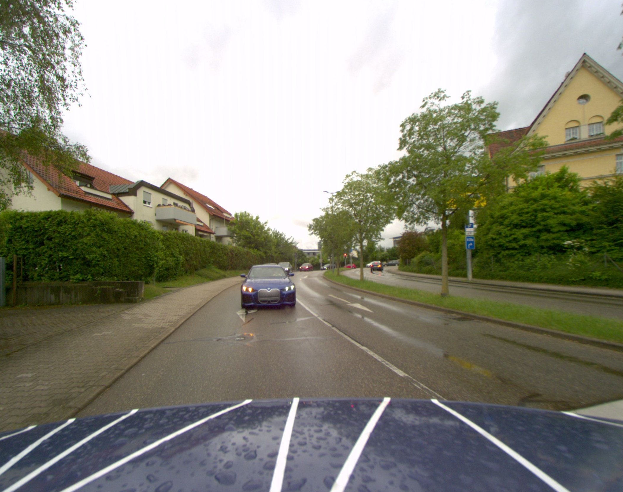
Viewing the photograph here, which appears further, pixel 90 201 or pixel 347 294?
pixel 90 201

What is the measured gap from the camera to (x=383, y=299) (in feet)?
38.0

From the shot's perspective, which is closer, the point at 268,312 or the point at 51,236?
the point at 268,312

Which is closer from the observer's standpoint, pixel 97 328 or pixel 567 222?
pixel 97 328

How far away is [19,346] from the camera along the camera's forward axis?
15.9 ft

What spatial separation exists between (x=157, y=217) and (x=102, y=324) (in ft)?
73.9

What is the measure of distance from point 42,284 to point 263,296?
8.79 meters

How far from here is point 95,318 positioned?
7284 mm

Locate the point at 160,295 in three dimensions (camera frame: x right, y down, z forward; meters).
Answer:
(-6.90, 2.26, 11.73)

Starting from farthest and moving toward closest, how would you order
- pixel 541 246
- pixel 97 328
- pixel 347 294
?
pixel 541 246 > pixel 347 294 > pixel 97 328

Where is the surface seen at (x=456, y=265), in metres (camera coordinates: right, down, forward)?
(12.64, 1.75, 24.30)

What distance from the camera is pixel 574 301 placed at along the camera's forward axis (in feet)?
41.4

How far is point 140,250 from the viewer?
11428 mm

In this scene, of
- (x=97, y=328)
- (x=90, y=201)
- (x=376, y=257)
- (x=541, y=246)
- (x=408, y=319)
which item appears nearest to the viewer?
(x=97, y=328)

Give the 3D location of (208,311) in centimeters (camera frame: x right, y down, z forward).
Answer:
(-354, 225, 893)

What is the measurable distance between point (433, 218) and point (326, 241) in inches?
553

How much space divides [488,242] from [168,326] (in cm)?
2126

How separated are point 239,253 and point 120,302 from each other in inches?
869

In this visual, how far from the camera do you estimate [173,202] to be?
29336 millimetres

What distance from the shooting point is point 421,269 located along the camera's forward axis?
31232mm

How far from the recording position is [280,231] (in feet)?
180

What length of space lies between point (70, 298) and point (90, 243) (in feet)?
6.90

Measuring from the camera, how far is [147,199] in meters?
25.3
